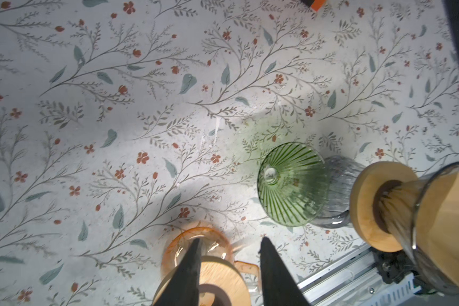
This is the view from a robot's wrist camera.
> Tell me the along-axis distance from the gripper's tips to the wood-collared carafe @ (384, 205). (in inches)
roughly 3.4 in
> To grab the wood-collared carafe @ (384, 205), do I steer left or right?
right
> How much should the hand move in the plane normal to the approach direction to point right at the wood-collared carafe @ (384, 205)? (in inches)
6.8 in right, 2.2 in down
